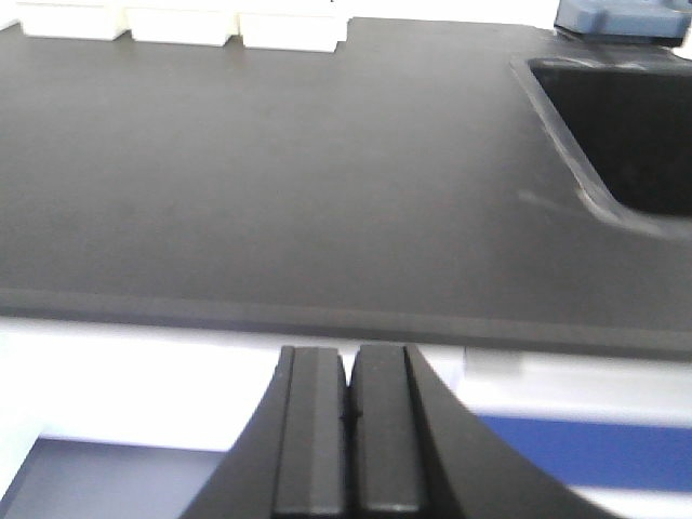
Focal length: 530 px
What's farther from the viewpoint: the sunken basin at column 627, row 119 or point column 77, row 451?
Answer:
Point column 77, row 451 is further.
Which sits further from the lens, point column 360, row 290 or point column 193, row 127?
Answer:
Point column 193, row 127.
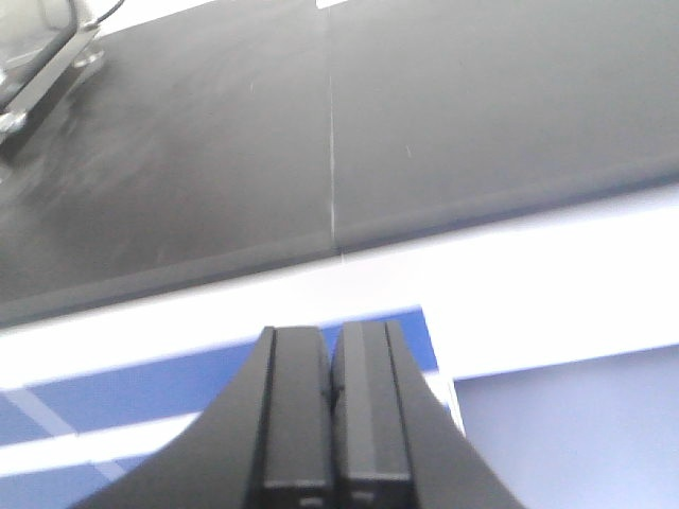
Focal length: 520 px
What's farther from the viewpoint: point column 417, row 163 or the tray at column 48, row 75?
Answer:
The tray at column 48, row 75 is further.
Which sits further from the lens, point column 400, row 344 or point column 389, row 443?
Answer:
Point column 400, row 344.
